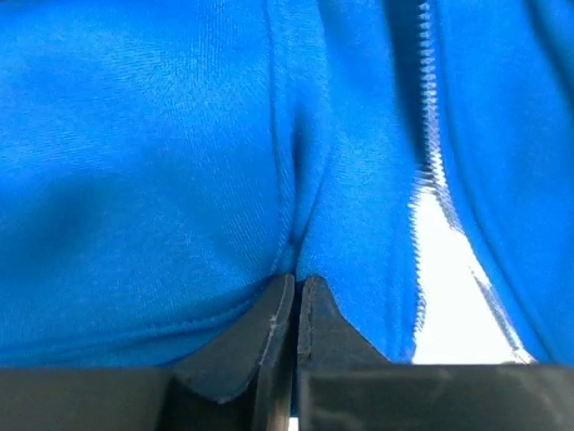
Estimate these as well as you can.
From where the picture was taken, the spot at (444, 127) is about 15.1 centimeters away.
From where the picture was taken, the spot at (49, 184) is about 13.7 centimeters away.
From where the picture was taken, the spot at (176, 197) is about 14.1 centimeters away.
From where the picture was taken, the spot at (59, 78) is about 13.6 centimeters away.
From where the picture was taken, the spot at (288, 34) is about 13.8 centimeters away.
